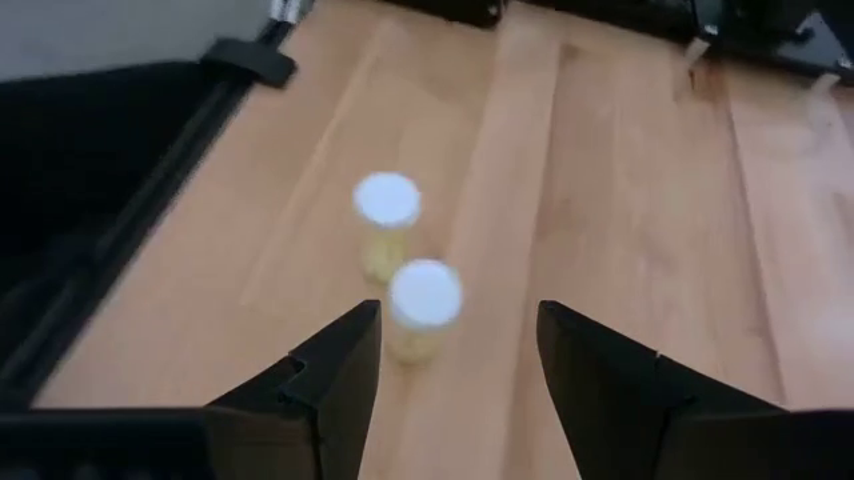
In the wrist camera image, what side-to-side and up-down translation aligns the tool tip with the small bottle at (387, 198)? For a straight-on approach to the small bottle at (387, 198), shift the end effector 0.026 m left and 0.010 m up.
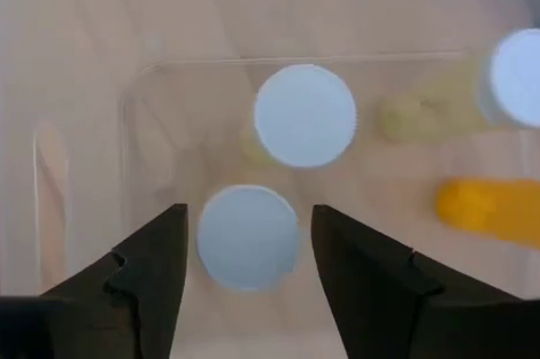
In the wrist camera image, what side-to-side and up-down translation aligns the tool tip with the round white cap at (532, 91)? For a straight-on approach to the round white cap at (532, 91), shift the end effector 0.067 m right and 0.038 m up.
